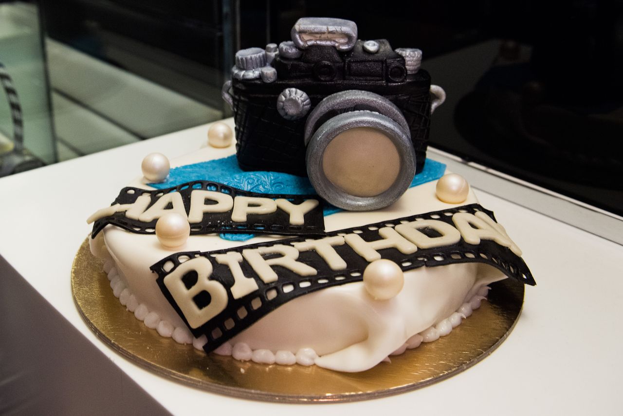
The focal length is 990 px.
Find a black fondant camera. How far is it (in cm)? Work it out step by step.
Position in the image: (335, 111)
Endpoints: (231, 75), (426, 145)
Apparent span = sqrt((426 - 231)^2 + (145 - 75)^2) = 207 px
Physical span ≈ 14.5 cm
Distance = focal length * physical span / apparent span = 990 * 14.5 / 207 = 69.3 cm
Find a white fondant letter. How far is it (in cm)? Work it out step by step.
Position in the image: (278, 261)
Endpoints: (242, 255), (315, 269)
Apparent span = sqrt((315 - 242)^2 + (269 - 255)^2) = 74 px
Physical span ≈ 4.7 cm
Distance = focal length * physical span / apparent span = 990 * 4.7 / 74 = 62.9 cm
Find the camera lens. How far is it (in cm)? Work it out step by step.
Position in the image: (361, 162)
Endpoints: (322, 157), (399, 166)
Apparent span = sqrt((399 - 322)^2 + (166 - 157)^2) = 78 px
Physical span ≈ 5.4 cm
Distance = focal length * physical span / apparent span = 990 * 5.4 / 78 = 68.5 cm
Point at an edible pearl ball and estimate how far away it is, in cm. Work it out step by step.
Position in the image: (383, 279)
Endpoints: (366, 268), (401, 289)
Apparent span = sqrt((401 - 366)^2 + (289 - 268)^2) = 41 px
Physical span ≈ 2.5 cm
Distance = focal length * physical span / apparent span = 990 * 2.5 / 41 = 60.4 cm
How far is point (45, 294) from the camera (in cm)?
69.7
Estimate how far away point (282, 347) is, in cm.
62.8
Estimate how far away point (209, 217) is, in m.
0.681
